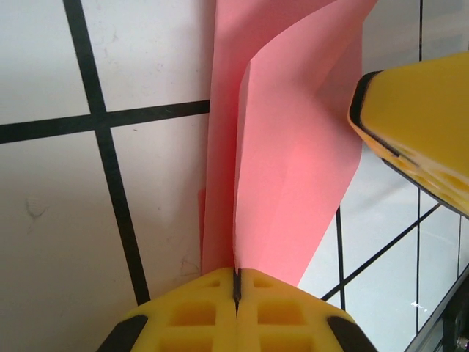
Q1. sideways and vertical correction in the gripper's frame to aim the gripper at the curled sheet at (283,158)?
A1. 1.8 centimeters right; 2.9 centimeters up

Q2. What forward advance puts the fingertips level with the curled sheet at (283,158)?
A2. 3.5 centimeters

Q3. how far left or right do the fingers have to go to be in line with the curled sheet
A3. 1.8 centimeters right

